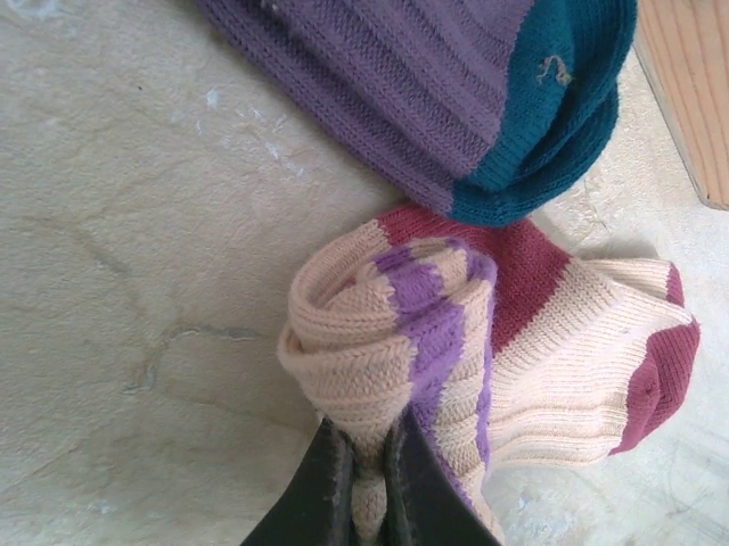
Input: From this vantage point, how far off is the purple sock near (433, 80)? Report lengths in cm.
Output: 9.5
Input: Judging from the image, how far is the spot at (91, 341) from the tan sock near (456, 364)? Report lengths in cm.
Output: 7.1
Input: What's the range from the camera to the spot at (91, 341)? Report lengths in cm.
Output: 8.7
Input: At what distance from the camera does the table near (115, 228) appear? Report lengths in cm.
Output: 8.4
